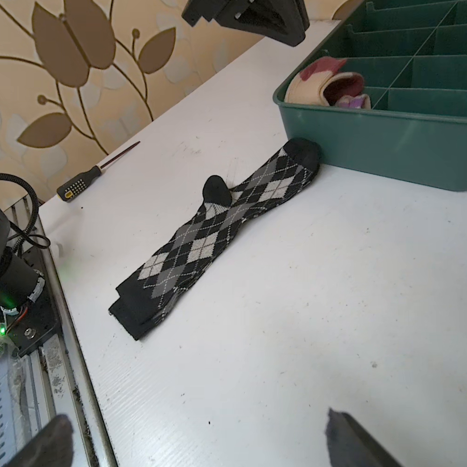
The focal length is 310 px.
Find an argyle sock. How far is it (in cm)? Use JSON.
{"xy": [150, 291], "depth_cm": 37.6}
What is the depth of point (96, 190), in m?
0.60
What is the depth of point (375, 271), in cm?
29.8
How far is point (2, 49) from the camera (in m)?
0.56
